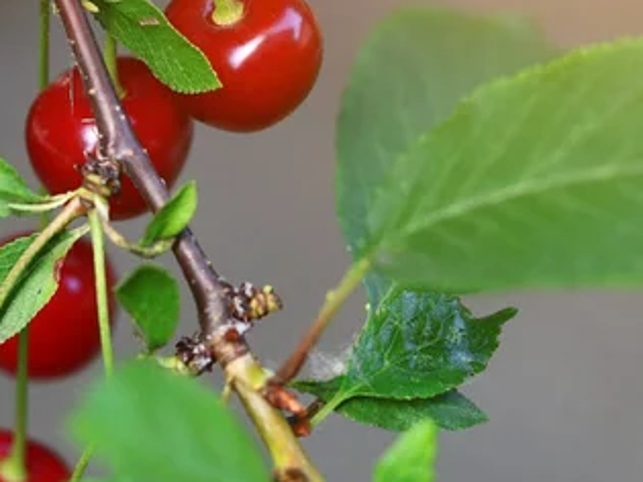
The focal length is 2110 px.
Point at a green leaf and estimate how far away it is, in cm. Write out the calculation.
Location: (415, 92)
Edges: (337, 213), (484, 17)
Size in the image = sqrt((484 - 337)^2 + (213 - 17)^2) = 245 px
True size ≈ 2.8 cm
Depth = focal length * true size / size in the image = 2110 * 2.8 / 245 = 24.1 cm
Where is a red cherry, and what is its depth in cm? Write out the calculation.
Location: (80, 133)
Edges: (25, 137), (190, 125)
Size in the image = sqrt((190 - 25)^2 + (137 - 125)^2) = 165 px
True size ≈ 2.3 cm
Depth = focal length * true size / size in the image = 2110 * 2.3 / 165 = 29.4 cm
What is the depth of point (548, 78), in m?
0.218
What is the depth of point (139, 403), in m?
0.201
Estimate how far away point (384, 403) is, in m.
0.270
